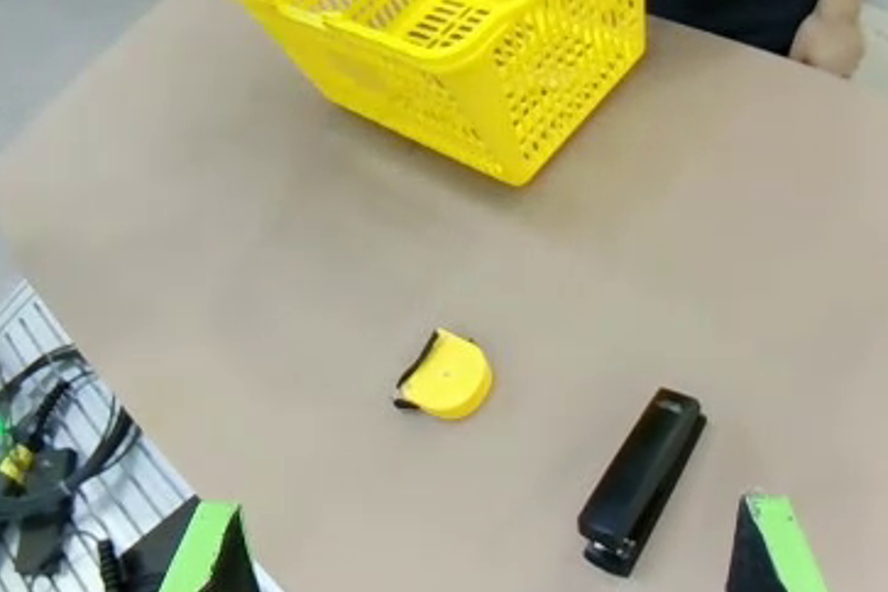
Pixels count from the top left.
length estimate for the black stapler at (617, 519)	12 cm
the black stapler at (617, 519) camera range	50 cm
